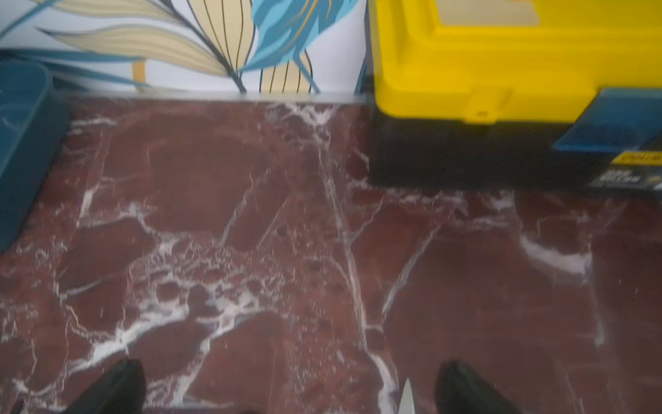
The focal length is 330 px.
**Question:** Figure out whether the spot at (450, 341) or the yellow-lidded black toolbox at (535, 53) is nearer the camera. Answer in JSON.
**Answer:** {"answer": "yellow-lidded black toolbox at (535, 53)"}

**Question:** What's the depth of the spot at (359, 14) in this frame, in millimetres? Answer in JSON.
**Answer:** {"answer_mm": 388}

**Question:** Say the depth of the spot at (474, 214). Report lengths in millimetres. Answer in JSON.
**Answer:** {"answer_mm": 383}

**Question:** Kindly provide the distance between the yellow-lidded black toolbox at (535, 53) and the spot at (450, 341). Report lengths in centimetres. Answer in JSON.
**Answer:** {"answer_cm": 22.8}

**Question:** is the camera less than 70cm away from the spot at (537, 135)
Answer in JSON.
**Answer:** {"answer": true}

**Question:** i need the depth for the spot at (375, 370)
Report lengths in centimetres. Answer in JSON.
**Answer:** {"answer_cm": 30.4}

